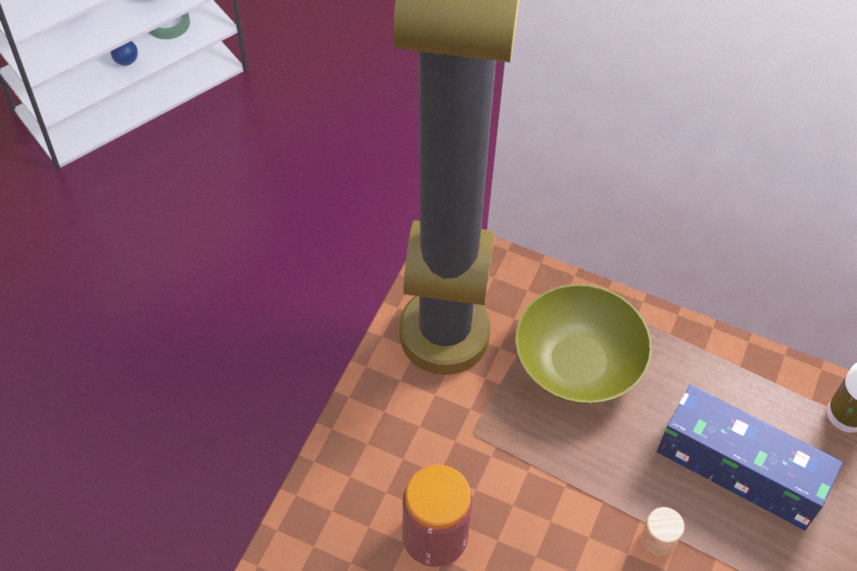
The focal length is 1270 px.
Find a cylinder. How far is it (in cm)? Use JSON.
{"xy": [662, 532], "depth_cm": 148.7}
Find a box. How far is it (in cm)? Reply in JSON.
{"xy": [749, 457], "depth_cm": 151.0}
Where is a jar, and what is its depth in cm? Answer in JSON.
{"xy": [436, 515], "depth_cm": 140.5}
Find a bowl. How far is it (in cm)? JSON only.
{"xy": [583, 343], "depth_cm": 167.2}
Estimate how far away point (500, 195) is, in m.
2.20
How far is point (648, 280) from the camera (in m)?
2.21
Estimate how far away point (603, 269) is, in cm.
224.8
